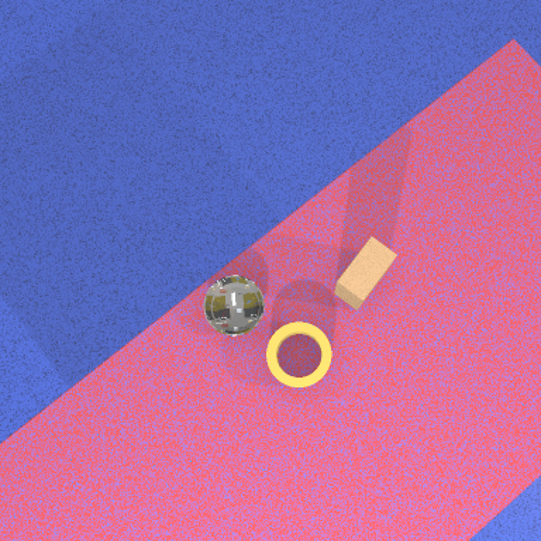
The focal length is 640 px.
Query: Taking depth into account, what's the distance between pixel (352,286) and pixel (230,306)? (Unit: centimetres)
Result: 24.2
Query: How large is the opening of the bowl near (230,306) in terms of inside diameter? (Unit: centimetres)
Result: 9.9
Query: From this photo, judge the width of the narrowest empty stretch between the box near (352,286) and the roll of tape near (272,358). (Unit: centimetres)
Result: 7.0
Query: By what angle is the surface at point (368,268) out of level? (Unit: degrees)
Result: 0
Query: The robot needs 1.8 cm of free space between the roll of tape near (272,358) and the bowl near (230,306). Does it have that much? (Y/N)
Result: Y.
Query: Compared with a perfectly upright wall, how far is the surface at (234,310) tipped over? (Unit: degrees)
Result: 90
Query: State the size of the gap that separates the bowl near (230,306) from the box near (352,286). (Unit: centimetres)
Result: 12.2
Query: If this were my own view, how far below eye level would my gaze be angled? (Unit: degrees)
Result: 79
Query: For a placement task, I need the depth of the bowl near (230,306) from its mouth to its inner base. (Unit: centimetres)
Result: 2.8
